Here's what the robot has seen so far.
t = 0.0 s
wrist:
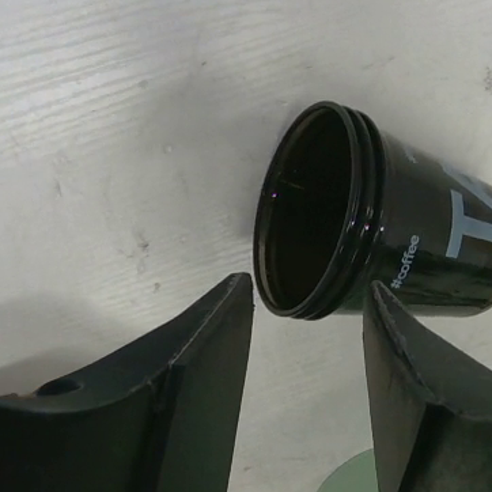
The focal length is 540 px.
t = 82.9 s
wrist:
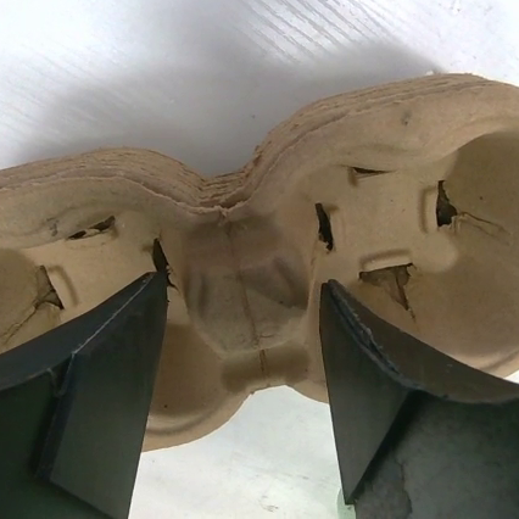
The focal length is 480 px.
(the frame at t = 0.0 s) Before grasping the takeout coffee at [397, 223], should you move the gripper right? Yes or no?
Yes
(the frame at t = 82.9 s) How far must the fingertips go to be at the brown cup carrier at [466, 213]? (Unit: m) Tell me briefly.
0.09 m from the fingertips.
